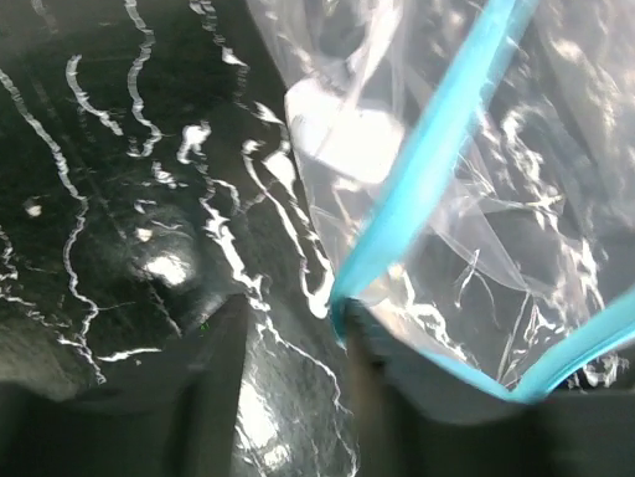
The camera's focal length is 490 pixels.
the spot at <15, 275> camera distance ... 209 millimetres.
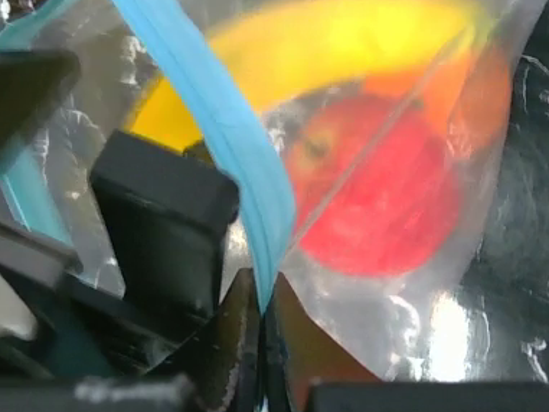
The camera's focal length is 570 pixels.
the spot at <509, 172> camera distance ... 329 millimetres.
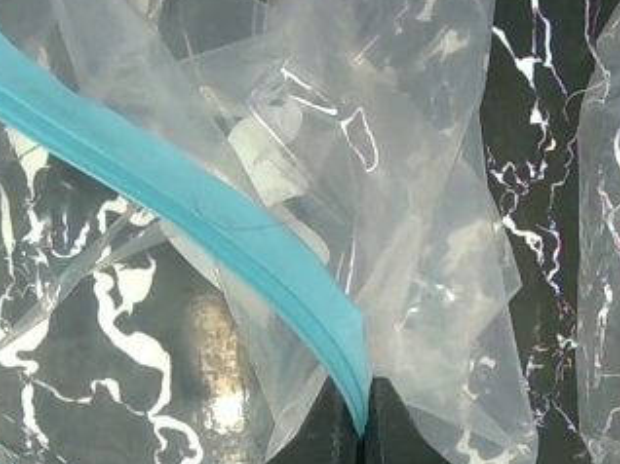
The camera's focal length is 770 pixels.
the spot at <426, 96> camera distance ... 300 millimetres.
